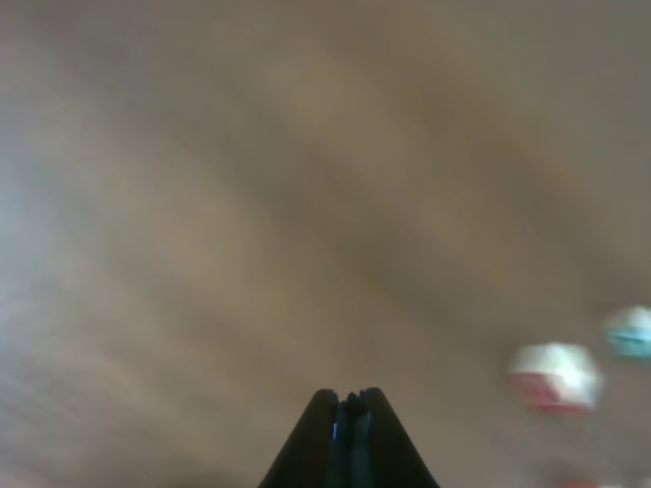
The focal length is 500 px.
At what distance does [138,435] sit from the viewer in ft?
0.653

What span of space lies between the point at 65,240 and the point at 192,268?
0.052 metres

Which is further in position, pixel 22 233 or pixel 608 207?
pixel 608 207

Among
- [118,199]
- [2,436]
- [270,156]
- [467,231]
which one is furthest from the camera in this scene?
[467,231]

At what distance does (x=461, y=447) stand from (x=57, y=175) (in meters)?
0.249

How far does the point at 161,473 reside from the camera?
19.9 centimetres

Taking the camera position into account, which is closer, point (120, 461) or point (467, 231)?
point (120, 461)

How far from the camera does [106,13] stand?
245mm

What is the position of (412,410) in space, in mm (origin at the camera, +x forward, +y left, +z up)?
(272, -48, -92)

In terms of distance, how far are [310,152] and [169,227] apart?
95mm

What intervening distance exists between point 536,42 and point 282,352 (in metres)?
0.322

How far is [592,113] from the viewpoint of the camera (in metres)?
0.407

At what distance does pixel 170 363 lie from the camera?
0.699 feet

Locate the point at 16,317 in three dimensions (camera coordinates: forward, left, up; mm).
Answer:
(189, 114, -27)

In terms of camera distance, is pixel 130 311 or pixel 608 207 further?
pixel 608 207

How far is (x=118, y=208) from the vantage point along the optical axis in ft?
0.725

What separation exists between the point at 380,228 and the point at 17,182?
0.183m

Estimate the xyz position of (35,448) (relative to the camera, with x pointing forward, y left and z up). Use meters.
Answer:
(0.181, 0.102, -0.073)

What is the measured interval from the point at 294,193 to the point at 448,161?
134 millimetres

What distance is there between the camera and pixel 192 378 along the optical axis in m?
0.216

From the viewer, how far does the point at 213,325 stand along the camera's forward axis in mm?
228

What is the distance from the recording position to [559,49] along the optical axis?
383 mm

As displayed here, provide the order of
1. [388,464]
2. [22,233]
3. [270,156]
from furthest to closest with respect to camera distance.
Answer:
[270,156]
[22,233]
[388,464]
